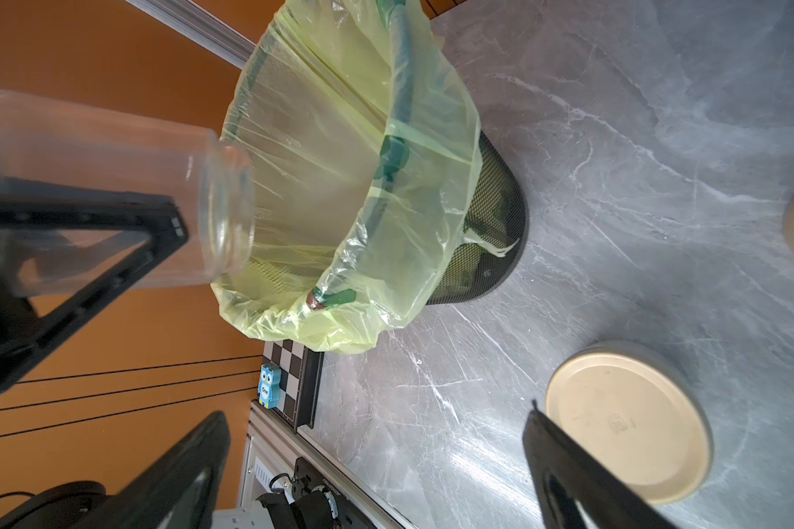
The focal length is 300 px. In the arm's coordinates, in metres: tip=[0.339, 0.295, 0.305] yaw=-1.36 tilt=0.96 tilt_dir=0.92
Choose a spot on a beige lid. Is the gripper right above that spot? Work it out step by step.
Beige lid: at (618, 401)
Spot straight below the gripper: (571, 358)
Error right in the picture ~ 0.045 m
Error up in the picture ~ -0.014 m
Picture right, in the arm's axes = (cos(yaw), sin(yaw)) = (cos(-1.36), sin(-1.36)) = (0.209, -0.978)
Picture up, in the arm's axes = (-sin(yaw), cos(yaw)) = (0.978, 0.209)
Move = error right * picture right + error up * picture up = 0.045 * (0.209, -0.978) + (-0.014) * (0.978, 0.209) = (-0.004, -0.047) m
Target = tip + move = (0.339, 0.295) + (-0.004, -0.047) = (0.335, 0.248) m
Distance to move = sqrt((-0.004)**2 + (-0.047)**2) = 0.047 m
Lined up (within 0.02 m)? 0.047 >= 0.02, so no
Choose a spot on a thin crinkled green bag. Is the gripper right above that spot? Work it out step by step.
Thin crinkled green bag: at (353, 116)
Spot straight below the gripper: (571, 358)
Error right in the picture ~ -0.130 m
Error up in the picture ~ 0.222 m
Picture right, in the arm's axes = (cos(yaw), sin(yaw)) = (cos(-1.36), sin(-1.36)) = (0.209, -0.978)
Picture up, in the arm's axes = (-sin(yaw), cos(yaw)) = (0.978, 0.209)
Move = error right * picture right + error up * picture up = -0.130 * (0.209, -0.978) + 0.222 * (0.978, 0.209) = (0.190, 0.174) m
Target = tip + move = (0.339, 0.295) + (0.190, 0.174) = (0.529, 0.469) m
Distance to move = sqrt(0.190**2 + 0.174**2) = 0.258 m
Lined up (within 0.02 m)? 0.258 >= 0.02, so no
